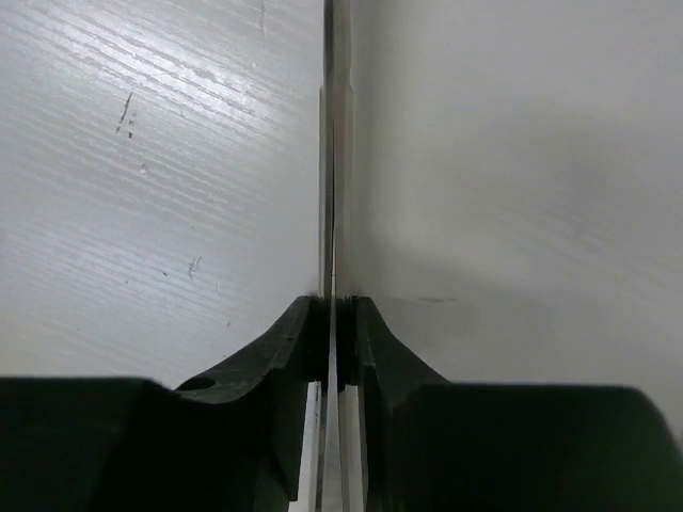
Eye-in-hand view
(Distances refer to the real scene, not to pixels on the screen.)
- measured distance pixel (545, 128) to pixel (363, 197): 6 centimetres
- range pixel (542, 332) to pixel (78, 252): 17 centimetres
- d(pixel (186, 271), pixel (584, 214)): 14 centimetres
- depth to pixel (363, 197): 14 centimetres
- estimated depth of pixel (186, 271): 15 centimetres
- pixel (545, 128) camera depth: 13 centimetres
